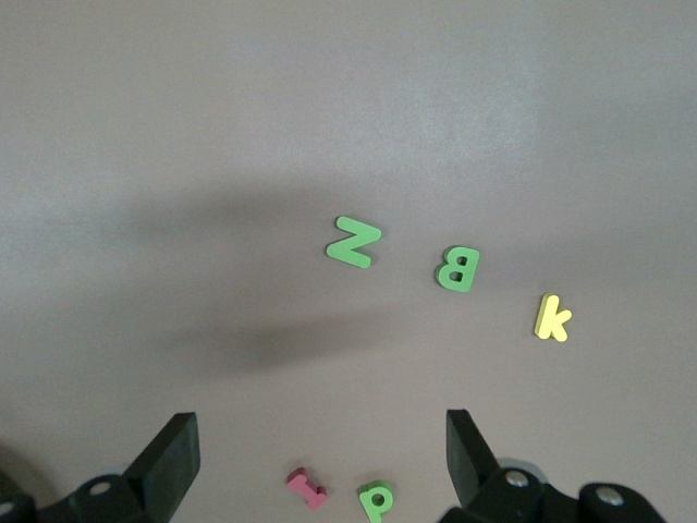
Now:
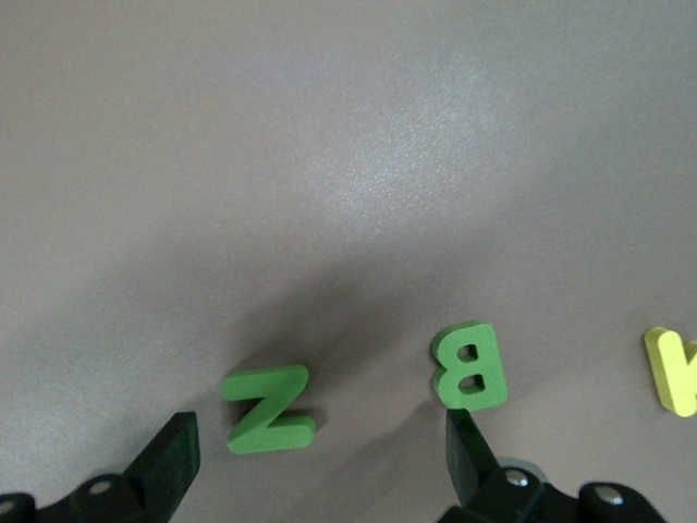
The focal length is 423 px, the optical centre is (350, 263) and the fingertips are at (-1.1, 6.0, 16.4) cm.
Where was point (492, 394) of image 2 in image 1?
[462, 285]
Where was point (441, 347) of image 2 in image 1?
[450, 252]
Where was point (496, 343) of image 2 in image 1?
[477, 261]
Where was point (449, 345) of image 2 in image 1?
[454, 253]
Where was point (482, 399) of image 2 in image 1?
[457, 285]
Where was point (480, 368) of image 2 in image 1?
[464, 270]
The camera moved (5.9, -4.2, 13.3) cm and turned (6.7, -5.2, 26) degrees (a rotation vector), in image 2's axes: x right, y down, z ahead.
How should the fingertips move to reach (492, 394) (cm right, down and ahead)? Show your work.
Match in image 1: (462, 285)
Lens distortion: small
Without the rotation = (462, 285) rotated by (-6.7, 5.2, -26) degrees = (513, 273)
Disparity in y = 273 - 394 = -121 px
Pixels from centre = 273 - 263 = 10 px
Depth = (focal length · move down - pixels from centre · move ahead) / disparity = (423 · (-4.2) - 10 · 13.3) / (-121) = (-1776.6 - 133) / (-121) = -1909.6 / (-121) = 15.8 cm
Right of the camera = (x - centre x) · depth / focal length = (492 - 350) · 15.8 / 423 = 5.3 cm
Down from the camera = (y - centre y) · depth / focal length = (394 - 263) · 15.8 / 423 = 4.9 cm
Offset = (right, down, depth) - fingertips = (5.3, 4.9, 15.8) - (-1.1, 6.0, 16.4) = (6.4, -1.1, -0.6) cm
Between the fingers? no
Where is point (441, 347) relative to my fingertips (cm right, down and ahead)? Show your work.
Match in image 1: (450, 252)
Lens distortion: small
Without the rotation = (450, 252) rotated by (-6.7, 5.2, -26) degrees = (486, 248)
Disparity in y = 248 - 347 = -99 px
Pixels from centre = 248 - 263 = -15 px
Depth = (focal length · move down - pixels from centre · move ahead) / disparity = (423 · (-4.2) - (-15) · 13.3) / (-99) = (-1776.6 - (-199.5)) / (-99) = -1577.1 / (-99) = 15.9 cm
Right of the camera = (x - centre x) · depth / focal length = (441 - 350) · 15.9 / 423 = 3.4 cm
Down from the camera = (y - centre y) · depth / focal length = (347 - 263) · 15.9 / 423 = 3.2 cm
Offset = (right, down, depth) - fingertips = (3.4, 3.2, 15.9) - (-1.1, 6.0, 16.4) = (4.5, -2.8, -0.5) cm
Between the fingers? no
